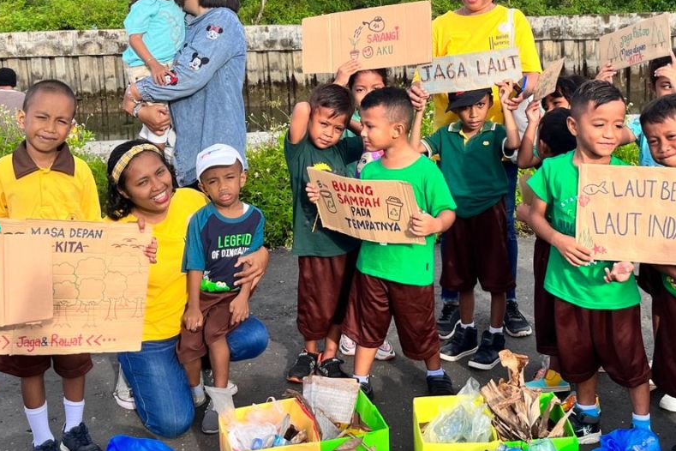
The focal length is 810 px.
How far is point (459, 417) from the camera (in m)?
3.428
